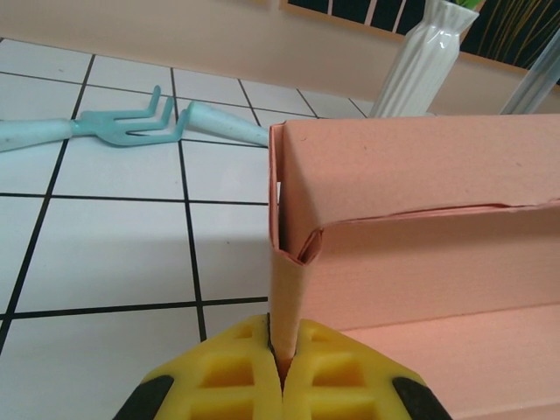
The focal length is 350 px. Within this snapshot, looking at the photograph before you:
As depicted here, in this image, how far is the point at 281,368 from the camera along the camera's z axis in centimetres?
6.7

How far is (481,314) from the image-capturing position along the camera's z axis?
0.176 metres

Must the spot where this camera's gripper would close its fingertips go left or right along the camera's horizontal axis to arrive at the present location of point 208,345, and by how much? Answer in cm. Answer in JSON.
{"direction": "left", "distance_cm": 1.7}

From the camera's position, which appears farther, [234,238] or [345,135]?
[234,238]

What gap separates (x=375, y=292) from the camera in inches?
5.88

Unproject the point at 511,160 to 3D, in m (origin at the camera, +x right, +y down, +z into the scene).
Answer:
(0.050, -0.011, 0.074)

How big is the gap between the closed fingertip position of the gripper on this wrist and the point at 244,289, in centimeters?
14.6

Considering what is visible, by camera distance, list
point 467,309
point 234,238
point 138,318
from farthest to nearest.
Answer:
point 234,238 → point 138,318 → point 467,309

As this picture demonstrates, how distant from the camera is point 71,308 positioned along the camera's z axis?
7.61 inches

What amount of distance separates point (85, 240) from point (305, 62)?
47.5 cm

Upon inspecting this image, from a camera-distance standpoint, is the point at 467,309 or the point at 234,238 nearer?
the point at 467,309

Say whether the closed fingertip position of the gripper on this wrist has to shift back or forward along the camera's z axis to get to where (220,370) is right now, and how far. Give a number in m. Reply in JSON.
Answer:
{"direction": "back", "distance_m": 0.023}

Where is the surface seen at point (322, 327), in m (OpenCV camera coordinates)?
(0.011, 0.029, 0.086)

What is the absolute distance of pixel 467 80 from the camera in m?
0.696

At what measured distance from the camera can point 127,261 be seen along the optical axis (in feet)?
0.745

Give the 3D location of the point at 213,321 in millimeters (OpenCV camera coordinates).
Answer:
(-39, 67, 211)

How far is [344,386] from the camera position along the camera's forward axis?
0.233 feet

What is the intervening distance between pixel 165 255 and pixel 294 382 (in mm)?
196

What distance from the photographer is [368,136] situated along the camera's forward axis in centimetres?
7.7

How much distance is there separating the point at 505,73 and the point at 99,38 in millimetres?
760

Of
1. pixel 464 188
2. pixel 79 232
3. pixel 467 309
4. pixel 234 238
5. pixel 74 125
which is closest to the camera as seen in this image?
pixel 464 188

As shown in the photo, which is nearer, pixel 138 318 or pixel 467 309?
pixel 467 309

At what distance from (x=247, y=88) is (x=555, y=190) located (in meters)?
0.490

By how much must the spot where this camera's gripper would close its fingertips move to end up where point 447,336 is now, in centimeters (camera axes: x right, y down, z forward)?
(8.0, 2.6, 7.1)

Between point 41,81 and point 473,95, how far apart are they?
766mm

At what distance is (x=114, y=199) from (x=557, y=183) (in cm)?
26.9

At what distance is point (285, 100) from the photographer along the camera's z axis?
0.520m
